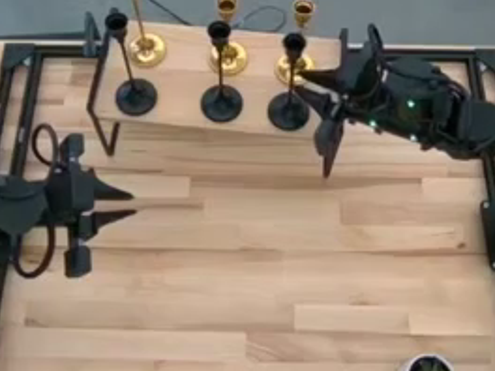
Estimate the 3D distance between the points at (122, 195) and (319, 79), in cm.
33.9
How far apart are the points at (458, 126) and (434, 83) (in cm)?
8.2
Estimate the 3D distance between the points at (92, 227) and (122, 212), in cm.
5.1
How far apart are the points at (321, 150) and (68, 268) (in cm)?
37.3
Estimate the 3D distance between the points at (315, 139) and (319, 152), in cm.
3.9
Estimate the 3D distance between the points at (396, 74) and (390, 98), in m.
0.07
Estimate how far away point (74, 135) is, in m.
0.77
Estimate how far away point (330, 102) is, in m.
0.86
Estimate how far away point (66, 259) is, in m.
0.74
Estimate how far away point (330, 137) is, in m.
0.82
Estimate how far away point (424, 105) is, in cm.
75.3
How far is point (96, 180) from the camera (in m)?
0.77
